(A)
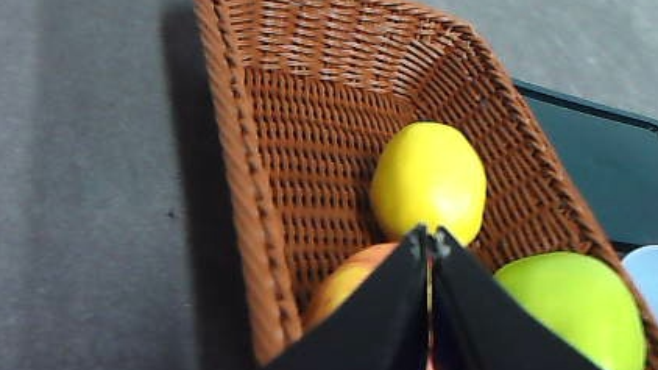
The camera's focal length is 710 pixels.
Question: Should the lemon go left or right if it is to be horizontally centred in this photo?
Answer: left

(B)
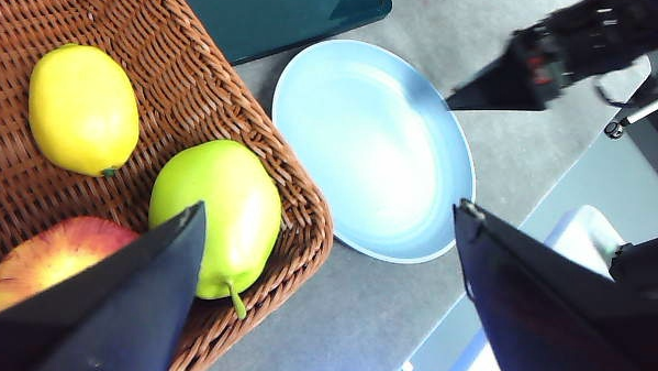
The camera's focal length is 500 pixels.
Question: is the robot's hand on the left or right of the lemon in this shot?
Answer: right

